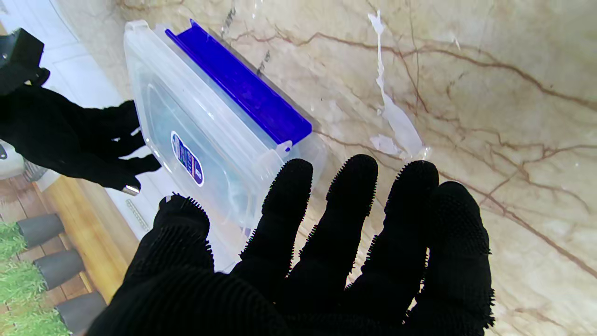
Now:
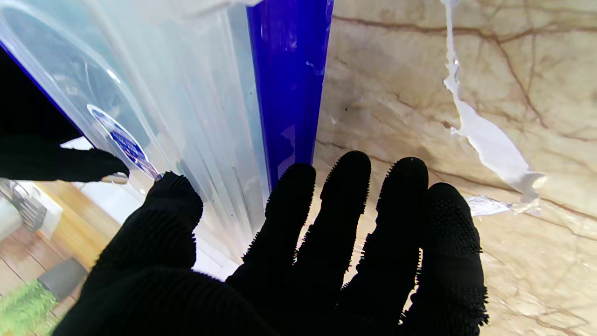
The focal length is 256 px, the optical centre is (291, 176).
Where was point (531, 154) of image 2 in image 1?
[422, 132]
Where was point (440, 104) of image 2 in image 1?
[374, 96]
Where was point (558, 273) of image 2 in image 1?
hidden
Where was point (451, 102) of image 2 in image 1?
[380, 95]
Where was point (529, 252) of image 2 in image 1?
hidden
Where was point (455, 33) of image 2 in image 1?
[382, 50]
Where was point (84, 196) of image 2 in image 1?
hidden
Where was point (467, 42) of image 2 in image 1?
[387, 56]
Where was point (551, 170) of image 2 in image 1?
[433, 144]
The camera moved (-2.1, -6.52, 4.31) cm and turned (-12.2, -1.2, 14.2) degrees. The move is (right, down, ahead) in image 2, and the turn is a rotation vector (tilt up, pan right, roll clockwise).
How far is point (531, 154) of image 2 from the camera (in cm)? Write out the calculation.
In image 1: (422, 132)
Lens distortion: small
Corrected for the turn = (422, 132) rotated by (12.2, 1.2, -14.2) degrees = (416, 37)
Parallax in y = 37 - 154 = -117 px
Pixels from centre = 37 - 176 = -139 px
Depth = (focal length * move down - pixels from centre * move ahead) / parallax = (256 * (-6.52) - (-139) * 4.31) / (-117) = (-1669.12 - (-599.09)) / (-117) = -1070.03 / (-117) = 9.1 cm
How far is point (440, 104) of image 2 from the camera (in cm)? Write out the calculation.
In image 1: (374, 96)
Lens distortion: small
Corrected for the turn = (374, 96) rotated by (12.2, 1.2, -14.2) degrees = (357, 9)
Parallax in y = 9 - 104 = -95 px
Pixels from centre = 9 - 176 = -167 px
Depth = (focal length * move down - pixels from centre * move ahead) / parallax = (256 * (-6.52) - (-167) * 4.31) / (-95) = (-1669.12 - (-719.77)) / (-95) = -949.35 / (-95) = 10.0 cm
